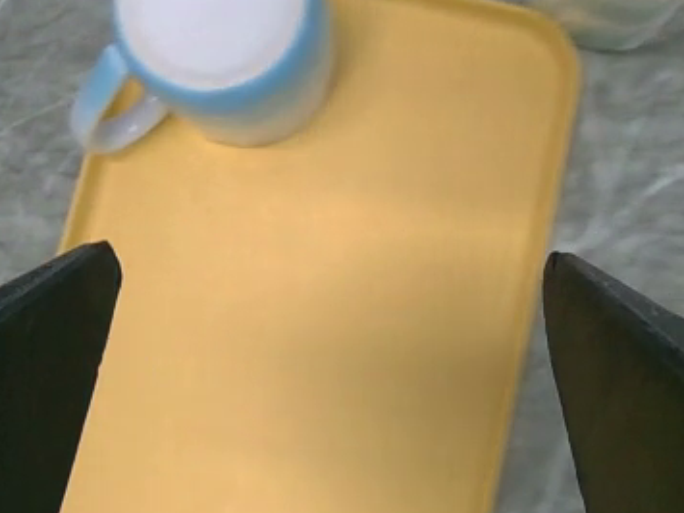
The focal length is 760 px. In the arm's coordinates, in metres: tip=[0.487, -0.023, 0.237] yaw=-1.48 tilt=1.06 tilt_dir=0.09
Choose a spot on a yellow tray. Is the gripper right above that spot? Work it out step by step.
Yellow tray: pixel (293, 440)
Spot straight below the gripper: (345, 295)
Gap right in the image ≈ -0.023 m
Gap up in the image ≈ -0.068 m
Image right, in the arm's axes = (cos(yaw), sin(yaw)) = (cos(-1.48), sin(-1.48)) = (0.091, -0.996)
Image up, in the arm's axes = (-sin(yaw), cos(yaw)) = (0.996, 0.091)
Move = gap right · image right + gap up · image up = -0.023 · (0.091, -0.996) + (-0.068) · (0.996, 0.091) = (-0.070, 0.017) m
Target = tip + move = (0.487, -0.023) + (-0.070, 0.017) = (0.417, -0.006) m
Distance to move = √((-0.070)² + 0.017²) = 0.072 m
Lined up (within 0.02 m)? 0.072 ≥ 0.02, so no
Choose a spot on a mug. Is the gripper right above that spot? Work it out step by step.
Mug: pixel (220, 22)
Spot straight below the gripper: (345, 295)
Gap right in the image ≈ -0.047 m
Gap up in the image ≈ 0.098 m
Image right, in the arm's axes = (cos(yaw), sin(yaw)) = (cos(-1.48), sin(-1.48)) = (0.091, -0.996)
Image up, in the arm's axes = (-sin(yaw), cos(yaw)) = (0.996, 0.091)
Move = gap right · image right + gap up · image up = -0.047 · (0.091, -0.996) + 0.098 · (0.996, 0.091) = (0.093, 0.056) m
Target = tip + move = (0.487, -0.023) + (0.093, 0.056) = (0.580, 0.033) m
Distance to move = √(0.093² + 0.056²) = 0.109 m
Lined up (within 0.02 m)? 0.109 ≥ 0.02, so no
